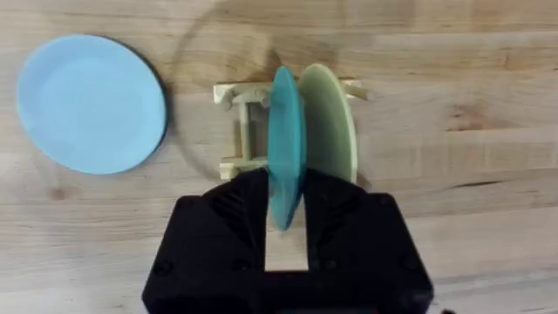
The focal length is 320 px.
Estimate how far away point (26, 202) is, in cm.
28.6
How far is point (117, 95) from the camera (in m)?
0.264
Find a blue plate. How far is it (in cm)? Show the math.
Pixel: (91, 112)
Opposite edges: (17, 104), (164, 104)
Span in the image = 164 - 17 = 147 px
Physical span ≈ 11.5 cm
Distance = focal length · physical span / span in the image = 320 · 11.5 / 147 = 25.0 cm
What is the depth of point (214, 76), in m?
0.274
